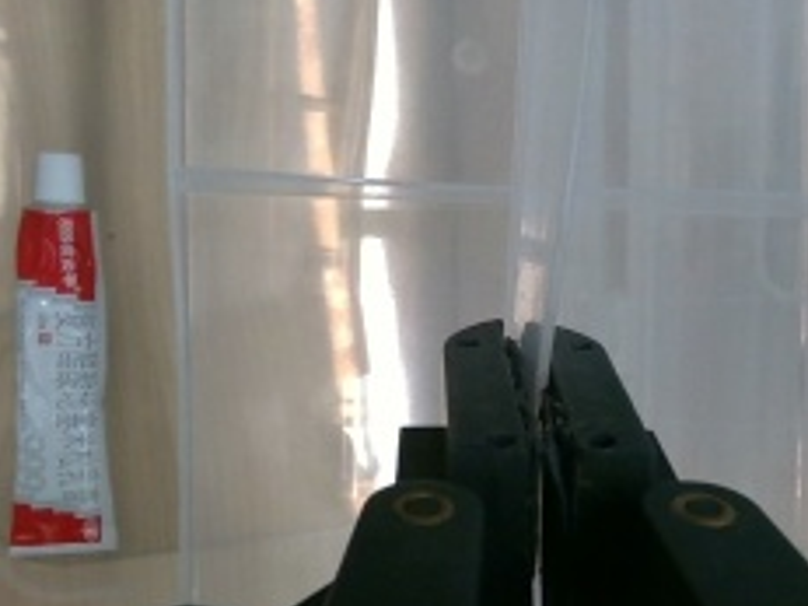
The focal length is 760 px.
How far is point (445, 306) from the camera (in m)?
0.29
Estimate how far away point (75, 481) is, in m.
0.25
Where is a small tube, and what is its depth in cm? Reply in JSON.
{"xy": [61, 481], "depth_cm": 24.5}
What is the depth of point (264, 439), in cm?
28.0
